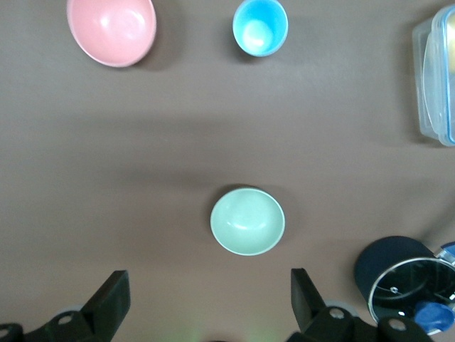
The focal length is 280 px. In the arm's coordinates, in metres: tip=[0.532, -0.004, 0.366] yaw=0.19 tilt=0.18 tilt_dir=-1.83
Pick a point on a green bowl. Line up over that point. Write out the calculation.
Green bowl: at (247, 219)
Where the gripper would land: (236, 150)
Error right in the picture ≈ 0.020 m
Error up in the picture ≈ -0.138 m
Picture right, in the arm's axes = (cos(yaw), sin(yaw)) = (cos(0.19), sin(0.19)) = (0.982, 0.189)
Picture up, in the arm's axes = (-sin(yaw), cos(yaw)) = (-0.189, 0.982)
Move = error right × picture right + error up × picture up = 0.020 × (0.982, 0.189) + (-0.138) × (-0.189, 0.982) = (0.046, -0.132) m
Goal = tip + move = (0.532, -0.004) + (0.046, -0.132) = (0.578, -0.136) m
Distance to move = √(0.046² + (-0.132)²) = 0.140 m
Lined up before moving (within 0.02 m)? 0.140 ≥ 0.02, so no
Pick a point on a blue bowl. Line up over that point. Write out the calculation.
Blue bowl: at (259, 23)
Where the gripper would land: (236, 150)
Error right in the picture ≈ 0.040 m
Error up in the picture ≈ 0.212 m
Picture right, in the arm's axes = (cos(yaw), sin(yaw)) = (cos(0.19), sin(0.19)) = (0.982, 0.189)
Picture up, in the arm's axes = (-sin(yaw), cos(yaw)) = (-0.189, 0.982)
Move = error right × picture right + error up × picture up = 0.040 × (0.982, 0.189) + 0.212 × (-0.189, 0.982) = (-0.001, 0.216) m
Goal = tip + move = (0.532, -0.004) + (-0.001, 0.216) = (0.531, 0.212) m
Distance to move = √((-0.001)² + 0.216²) = 0.216 m
Lined up before moving (within 0.02 m)? 0.216 ≥ 0.02, so no
